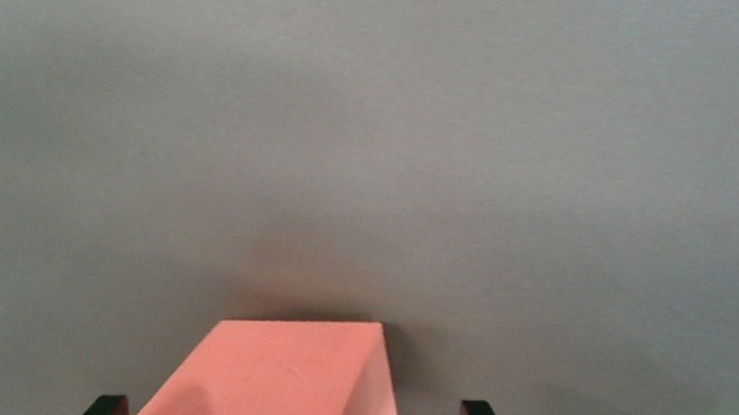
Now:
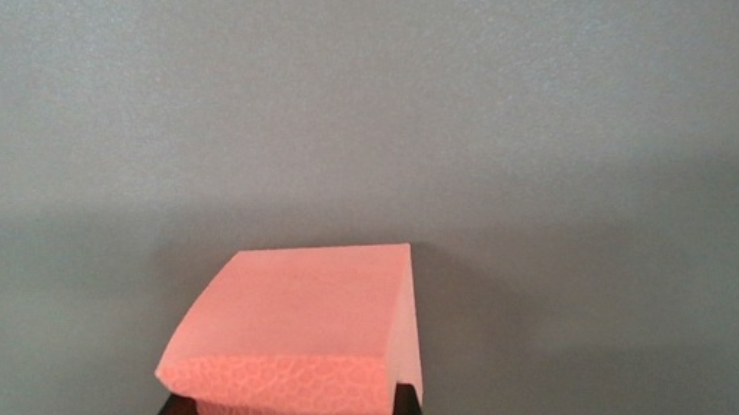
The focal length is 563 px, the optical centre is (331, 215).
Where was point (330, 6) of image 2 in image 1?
[560, 92]
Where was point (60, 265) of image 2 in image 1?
[151, 209]
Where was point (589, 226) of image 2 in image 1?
[682, 394]
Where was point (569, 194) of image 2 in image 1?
[681, 360]
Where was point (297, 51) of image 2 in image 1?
[503, 118]
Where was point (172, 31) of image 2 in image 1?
[387, 39]
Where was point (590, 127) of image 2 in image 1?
[737, 313]
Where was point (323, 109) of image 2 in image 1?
[498, 184]
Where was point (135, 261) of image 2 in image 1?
[232, 239]
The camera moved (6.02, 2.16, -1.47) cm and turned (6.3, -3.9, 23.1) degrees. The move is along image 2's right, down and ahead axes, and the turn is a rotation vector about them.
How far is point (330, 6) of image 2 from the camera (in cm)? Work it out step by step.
Match in image 1: (560, 92)
Lens distortion: small
Without the rotation = (560, 92) rotated by (-6.3, 3.9, -23.1) degrees = (543, 65)
Disparity in x = 543 - 330 = 213 px
Pixels from centre = 543 - 331 = 212 px
Depth = (focal length * move right - pixels from centre * move ahead) / disparity = (563 * 6.02 - 212 * (-1.47)) / 213 = (3389.26 - (-311.64)) / 213 = 3700.9 / 213 = 17.4 cm
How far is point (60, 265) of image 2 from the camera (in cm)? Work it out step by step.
Match in image 1: (151, 209)
Lens distortion: small
Without the rotation = (151, 209) rotated by (-6.3, 3.9, -23.1) degrees = (214, 332)
Disparity in x = 214 - 60 = 154 px
Pixels from centre = 214 - 331 = -117 px
Depth = (focal length * move right - pixels from centre * move ahead) / disparity = (563 * 6.02 - (-117) * (-1.47)) / 154 = (3389.26 - 171.99) / 154 = 3217.27 / 154 = 20.9 cm
